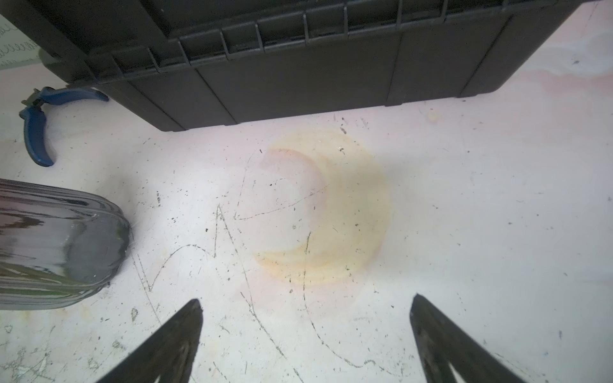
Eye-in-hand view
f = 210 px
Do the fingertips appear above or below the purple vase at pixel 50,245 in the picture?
Below

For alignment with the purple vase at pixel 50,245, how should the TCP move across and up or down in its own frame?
8.0 in left / 1.1 in down

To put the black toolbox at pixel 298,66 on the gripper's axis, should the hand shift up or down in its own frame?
Up

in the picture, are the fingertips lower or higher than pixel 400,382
Higher

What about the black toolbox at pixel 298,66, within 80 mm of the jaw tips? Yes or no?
No

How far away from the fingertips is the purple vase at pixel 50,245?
8.5 in

